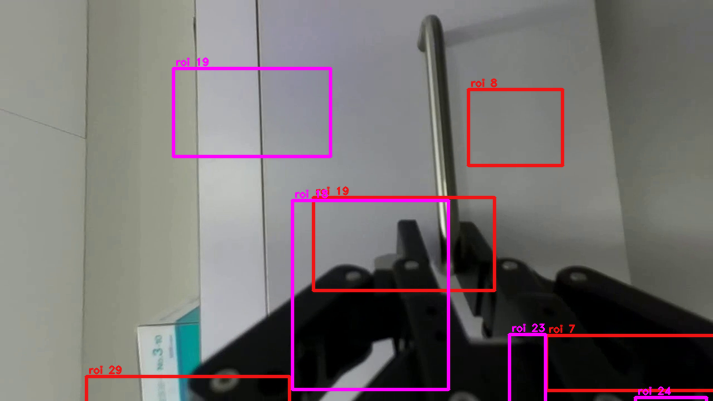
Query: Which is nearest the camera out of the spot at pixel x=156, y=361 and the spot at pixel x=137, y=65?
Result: the spot at pixel x=156, y=361
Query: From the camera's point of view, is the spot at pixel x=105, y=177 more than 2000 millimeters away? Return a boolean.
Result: False
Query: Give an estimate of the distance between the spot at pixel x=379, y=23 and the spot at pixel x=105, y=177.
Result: Estimated: 858 millimeters.
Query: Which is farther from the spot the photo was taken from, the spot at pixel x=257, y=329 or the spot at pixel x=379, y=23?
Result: Probably the spot at pixel x=379, y=23.
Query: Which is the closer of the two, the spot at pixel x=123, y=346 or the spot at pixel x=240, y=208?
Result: The spot at pixel x=240, y=208 is closest.
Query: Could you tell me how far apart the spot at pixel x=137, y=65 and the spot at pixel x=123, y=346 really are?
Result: roughly 573 millimeters
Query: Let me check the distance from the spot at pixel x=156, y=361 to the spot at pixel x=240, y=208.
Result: About 111 millimeters apart.
